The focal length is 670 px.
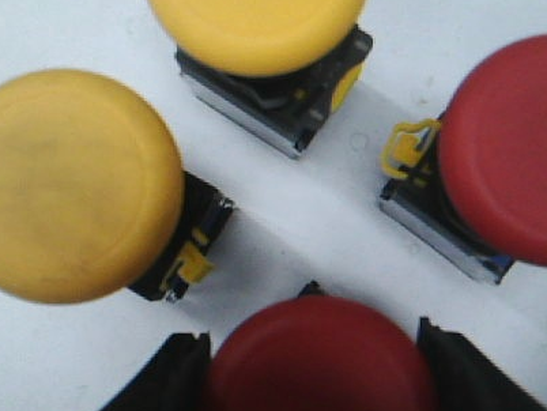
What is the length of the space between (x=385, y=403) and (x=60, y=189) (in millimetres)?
61

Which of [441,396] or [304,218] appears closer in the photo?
[441,396]

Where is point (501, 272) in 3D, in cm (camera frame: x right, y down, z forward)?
(5.4, 1.6, 15.6)

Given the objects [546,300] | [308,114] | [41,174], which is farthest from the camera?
[546,300]

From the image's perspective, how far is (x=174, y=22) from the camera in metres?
0.111

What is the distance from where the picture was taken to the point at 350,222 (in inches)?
7.10

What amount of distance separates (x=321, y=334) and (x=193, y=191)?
0.176 ft

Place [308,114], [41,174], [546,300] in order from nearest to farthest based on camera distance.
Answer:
[41,174] → [308,114] → [546,300]

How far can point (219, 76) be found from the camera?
149mm

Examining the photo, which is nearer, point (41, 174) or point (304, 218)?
point (41, 174)

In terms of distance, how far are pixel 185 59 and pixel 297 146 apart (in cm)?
3.4

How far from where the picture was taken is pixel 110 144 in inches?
4.26

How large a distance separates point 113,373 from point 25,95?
3.64 inches

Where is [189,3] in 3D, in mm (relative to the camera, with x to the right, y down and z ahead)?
(-13, -33, 111)

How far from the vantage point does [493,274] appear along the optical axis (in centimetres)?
15.5

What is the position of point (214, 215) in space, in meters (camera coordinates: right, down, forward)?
(-0.013, 0.002, 0.151)

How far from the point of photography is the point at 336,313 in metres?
0.106

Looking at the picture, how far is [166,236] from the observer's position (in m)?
0.110

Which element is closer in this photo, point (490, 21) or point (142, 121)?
point (142, 121)

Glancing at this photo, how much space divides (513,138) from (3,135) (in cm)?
8.1

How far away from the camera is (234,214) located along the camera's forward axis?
182 millimetres

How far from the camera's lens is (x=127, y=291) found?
7.14 inches
